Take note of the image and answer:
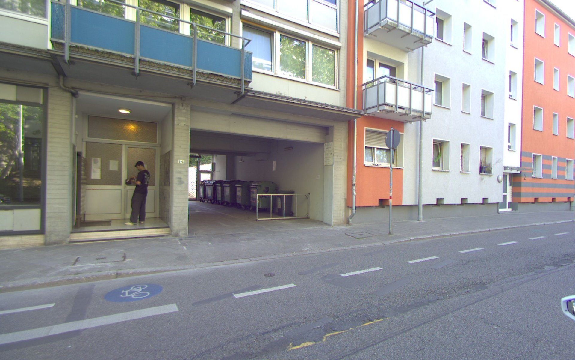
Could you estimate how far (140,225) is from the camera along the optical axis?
327 inches

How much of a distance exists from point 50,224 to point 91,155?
3019mm

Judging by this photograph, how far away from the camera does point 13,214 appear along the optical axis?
6174mm

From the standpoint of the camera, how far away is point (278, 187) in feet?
42.6

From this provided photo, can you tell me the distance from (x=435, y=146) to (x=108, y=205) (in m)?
13.6

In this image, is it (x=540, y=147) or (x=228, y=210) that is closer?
(x=228, y=210)

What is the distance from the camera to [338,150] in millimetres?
10450

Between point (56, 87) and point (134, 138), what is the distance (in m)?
3.04

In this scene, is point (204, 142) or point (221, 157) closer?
point (204, 142)

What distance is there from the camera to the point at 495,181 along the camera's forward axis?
15704mm

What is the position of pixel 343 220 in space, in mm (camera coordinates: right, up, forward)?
(1930, -1308, 10527)

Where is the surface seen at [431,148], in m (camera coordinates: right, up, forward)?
(6.71, 1.56, 13.98)

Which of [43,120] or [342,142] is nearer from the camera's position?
[43,120]

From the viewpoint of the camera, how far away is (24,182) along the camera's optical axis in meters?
16.8

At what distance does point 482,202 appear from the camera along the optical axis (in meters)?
15.4

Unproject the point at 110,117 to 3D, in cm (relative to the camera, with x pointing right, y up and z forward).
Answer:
(-552, 192, 910)

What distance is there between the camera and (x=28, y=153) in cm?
1686

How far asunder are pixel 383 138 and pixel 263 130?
3837 millimetres

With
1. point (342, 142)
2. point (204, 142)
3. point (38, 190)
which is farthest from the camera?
point (204, 142)

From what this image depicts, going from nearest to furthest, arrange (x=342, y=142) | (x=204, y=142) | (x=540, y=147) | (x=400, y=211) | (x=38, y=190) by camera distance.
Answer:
1. (x=38, y=190)
2. (x=342, y=142)
3. (x=400, y=211)
4. (x=204, y=142)
5. (x=540, y=147)

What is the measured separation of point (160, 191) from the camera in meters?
9.79

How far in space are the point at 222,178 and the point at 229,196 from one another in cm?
360

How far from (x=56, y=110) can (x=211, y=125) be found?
359 centimetres
